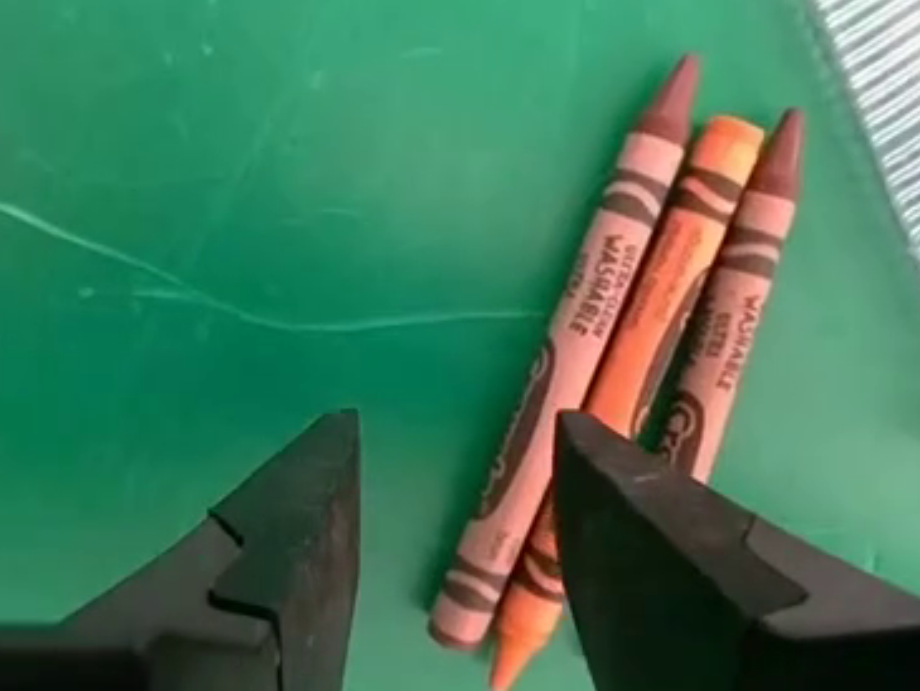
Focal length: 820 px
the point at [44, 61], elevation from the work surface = 0.0 inches
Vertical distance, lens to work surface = 4.5 inches
